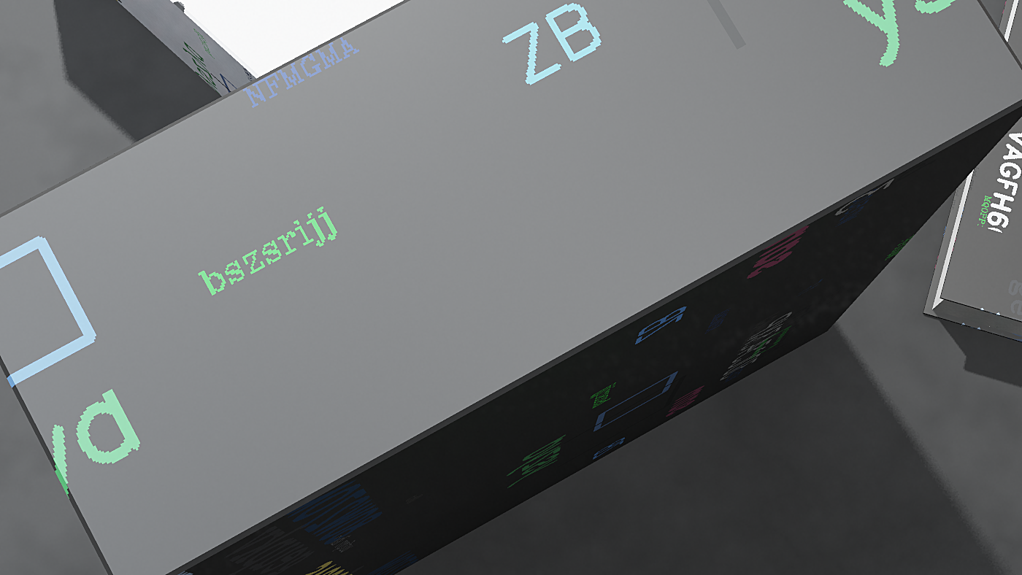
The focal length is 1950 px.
**Is point (969, 311) farther from the camera than point (309, 460)?**
Yes.

**What's the depth to point (645, 418) in millimeters? Leave out the unit.**
467

**For this image, is the camera closer to point (347, 520) or not, when compared with point (681, 417)?**
Yes.

**Could you tell me how far apart point (714, 485) and point (645, 418) really are in millimeters? Leave out the unit.**
49

**distance camera point (168, 129)
[millimeters] Leave out the unit.**
304

**Estimate depth: point (714, 485). [millimeters] Leave out the unit.**
506

**What is the true 3D distance from point (309, 460) to point (681, 417) in millimeters? Leave out the unit.**
229

